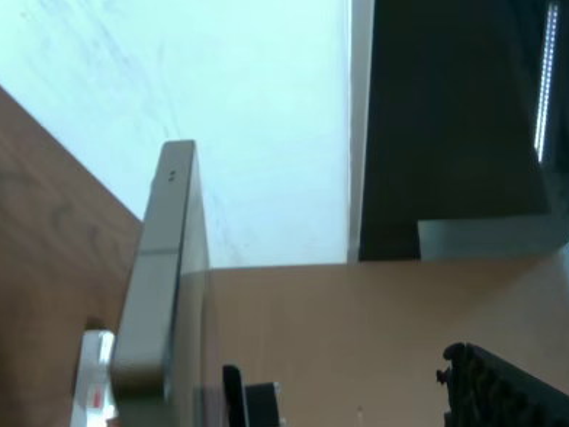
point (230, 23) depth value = 40.0cm
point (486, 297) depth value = 96.0cm
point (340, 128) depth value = 56.0cm
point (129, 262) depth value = 75.3cm
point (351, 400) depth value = 91.0cm
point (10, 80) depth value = 45.2cm
